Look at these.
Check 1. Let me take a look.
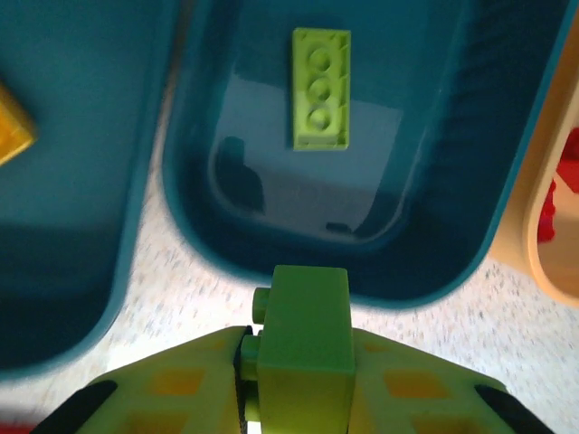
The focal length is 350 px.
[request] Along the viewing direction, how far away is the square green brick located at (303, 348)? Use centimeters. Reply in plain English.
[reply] Roughly 7.1 cm.
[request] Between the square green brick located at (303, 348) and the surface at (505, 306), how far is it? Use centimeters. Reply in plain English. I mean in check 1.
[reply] About 26.3 cm apart.
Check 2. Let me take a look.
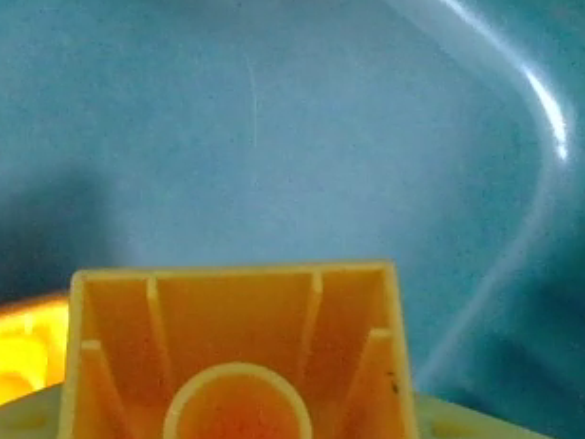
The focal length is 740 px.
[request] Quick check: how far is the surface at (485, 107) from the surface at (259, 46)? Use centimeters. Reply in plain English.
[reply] About 5.3 cm apart.
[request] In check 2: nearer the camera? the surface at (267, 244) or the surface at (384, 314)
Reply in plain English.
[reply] That's the surface at (384, 314).
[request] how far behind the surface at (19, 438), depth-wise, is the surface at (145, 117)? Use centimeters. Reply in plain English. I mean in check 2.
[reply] Close to 7.1 cm.
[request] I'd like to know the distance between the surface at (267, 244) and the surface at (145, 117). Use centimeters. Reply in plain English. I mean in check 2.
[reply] About 3.9 cm, straight-line.
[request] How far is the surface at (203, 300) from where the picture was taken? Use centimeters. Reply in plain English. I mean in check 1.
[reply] The camera is 21.9 cm from the surface at (203, 300).
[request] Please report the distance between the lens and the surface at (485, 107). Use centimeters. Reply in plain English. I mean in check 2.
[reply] The surface at (485, 107) sits about 16.5 cm away.
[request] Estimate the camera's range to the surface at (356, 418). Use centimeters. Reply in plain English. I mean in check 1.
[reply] 6.3 cm.
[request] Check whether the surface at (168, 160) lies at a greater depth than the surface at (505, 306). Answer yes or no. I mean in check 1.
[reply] no
